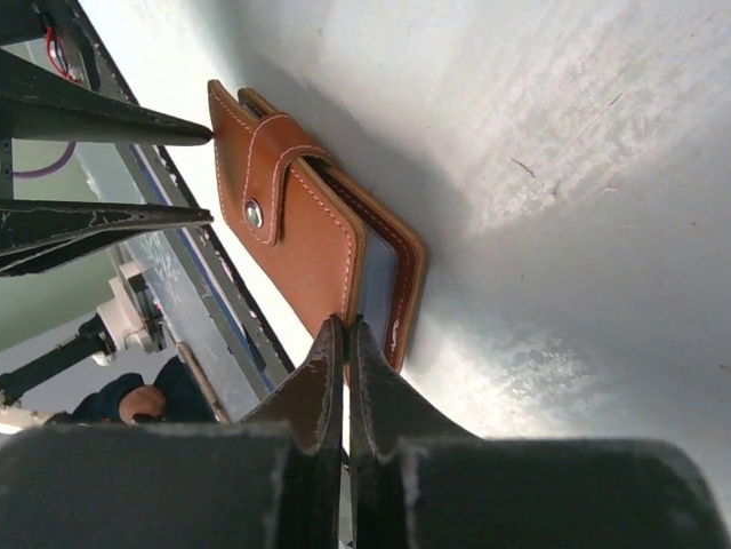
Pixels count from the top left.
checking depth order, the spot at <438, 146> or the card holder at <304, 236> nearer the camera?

the spot at <438, 146>

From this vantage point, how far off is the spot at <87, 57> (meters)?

I'd estimate 0.37 m.

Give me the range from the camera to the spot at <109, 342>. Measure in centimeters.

The spot at <109, 342> sits about 105 cm away.

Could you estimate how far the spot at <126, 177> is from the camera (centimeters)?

It's 50 cm away.

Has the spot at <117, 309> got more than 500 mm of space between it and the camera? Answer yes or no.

yes

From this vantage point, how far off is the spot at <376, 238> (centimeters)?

13 cm or so.

